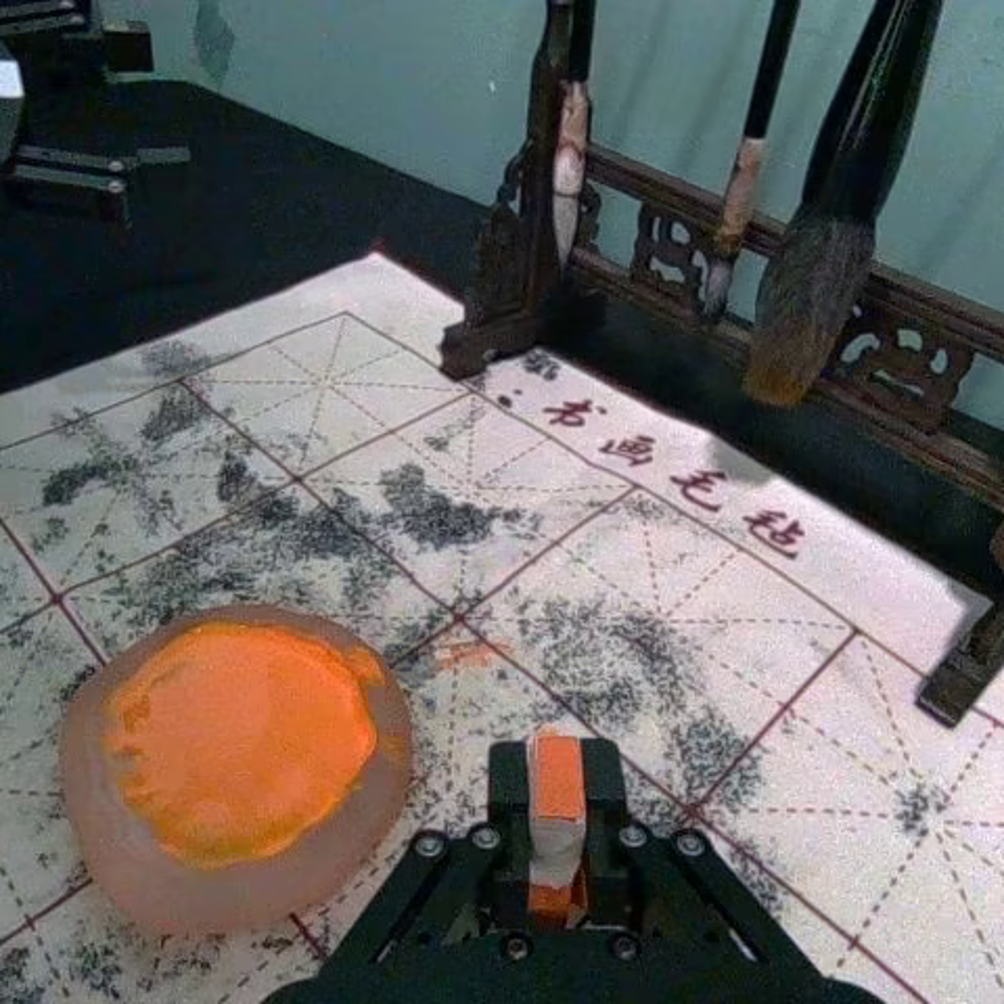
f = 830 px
the orange ink near (241, 737) physical width	2.7 in
the orange ink near (241, 737) camera range	9.0 in
